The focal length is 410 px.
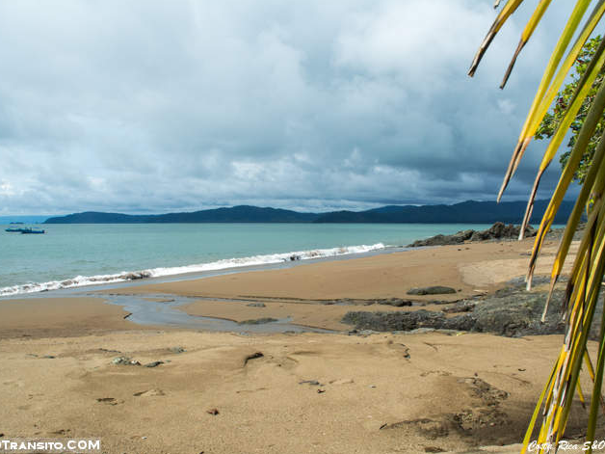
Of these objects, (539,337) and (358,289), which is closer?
(539,337)

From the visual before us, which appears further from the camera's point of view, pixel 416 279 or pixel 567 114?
pixel 416 279

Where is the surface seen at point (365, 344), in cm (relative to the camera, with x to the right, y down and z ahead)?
(103, 193, 676)

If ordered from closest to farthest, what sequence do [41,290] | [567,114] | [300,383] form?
[567,114] < [300,383] < [41,290]

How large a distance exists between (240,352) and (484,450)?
3954 mm

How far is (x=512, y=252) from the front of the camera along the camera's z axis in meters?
24.2

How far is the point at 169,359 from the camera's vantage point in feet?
19.3

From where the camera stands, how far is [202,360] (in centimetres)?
562

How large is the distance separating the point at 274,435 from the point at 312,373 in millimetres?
1731

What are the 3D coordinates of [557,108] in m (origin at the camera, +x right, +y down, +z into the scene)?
(2.07, -0.96, 3.38)

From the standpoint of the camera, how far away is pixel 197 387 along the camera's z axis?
459 centimetres

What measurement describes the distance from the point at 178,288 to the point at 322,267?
7.74 m

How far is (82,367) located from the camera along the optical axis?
5.15 metres

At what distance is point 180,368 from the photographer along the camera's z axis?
528 centimetres

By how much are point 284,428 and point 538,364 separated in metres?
3.46

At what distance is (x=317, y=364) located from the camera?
5486 mm

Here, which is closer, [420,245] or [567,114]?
[567,114]

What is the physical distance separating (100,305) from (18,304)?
10.2ft

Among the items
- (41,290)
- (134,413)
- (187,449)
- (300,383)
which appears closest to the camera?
(187,449)

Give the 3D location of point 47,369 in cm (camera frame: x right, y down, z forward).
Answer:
(-315, 176, 502)

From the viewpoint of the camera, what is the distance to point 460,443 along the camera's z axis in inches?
130

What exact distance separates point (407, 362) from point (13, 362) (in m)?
5.30

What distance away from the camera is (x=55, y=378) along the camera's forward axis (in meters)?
4.67
